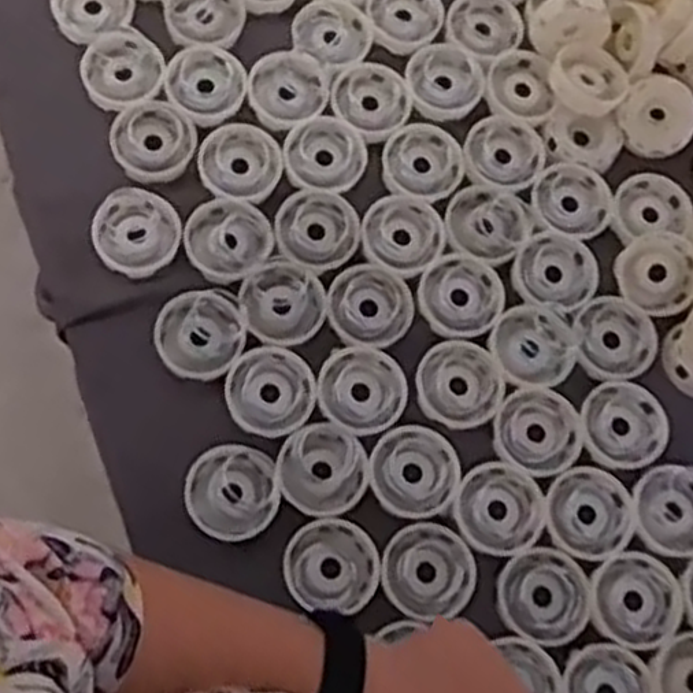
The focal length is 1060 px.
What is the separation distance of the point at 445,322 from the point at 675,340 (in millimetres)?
156

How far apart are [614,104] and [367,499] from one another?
342 mm

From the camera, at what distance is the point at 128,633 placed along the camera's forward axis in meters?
0.44

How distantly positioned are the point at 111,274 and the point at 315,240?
14.8 cm

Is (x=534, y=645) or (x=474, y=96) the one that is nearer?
(x=534, y=645)

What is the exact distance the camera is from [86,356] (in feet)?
2.41

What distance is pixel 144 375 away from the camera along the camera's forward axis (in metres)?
0.72

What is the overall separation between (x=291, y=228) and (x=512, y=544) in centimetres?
26.5

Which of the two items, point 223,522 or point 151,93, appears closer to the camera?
point 223,522

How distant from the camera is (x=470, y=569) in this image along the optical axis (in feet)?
2.30

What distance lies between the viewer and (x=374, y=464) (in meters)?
0.71

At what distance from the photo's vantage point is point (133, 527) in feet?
2.37

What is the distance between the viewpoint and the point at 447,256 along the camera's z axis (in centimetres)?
75.4

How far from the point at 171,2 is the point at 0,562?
0.53m

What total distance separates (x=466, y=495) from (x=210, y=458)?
0.17 meters

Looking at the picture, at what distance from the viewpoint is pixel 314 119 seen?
30.61 inches

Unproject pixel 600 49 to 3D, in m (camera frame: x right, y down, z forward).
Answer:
(0.188, -0.220, 0.790)

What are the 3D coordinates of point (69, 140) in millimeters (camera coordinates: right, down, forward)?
(-198, -147, 740)

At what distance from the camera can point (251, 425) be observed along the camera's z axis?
71.7 cm

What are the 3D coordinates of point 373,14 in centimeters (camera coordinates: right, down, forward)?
(2.1, -25.6, 80.9)

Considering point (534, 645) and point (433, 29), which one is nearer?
point (534, 645)
